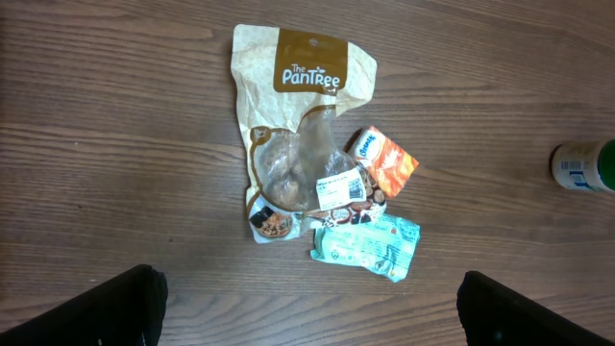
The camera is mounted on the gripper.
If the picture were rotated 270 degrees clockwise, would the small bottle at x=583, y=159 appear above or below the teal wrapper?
above
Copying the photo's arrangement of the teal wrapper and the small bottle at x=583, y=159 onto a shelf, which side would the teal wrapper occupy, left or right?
left
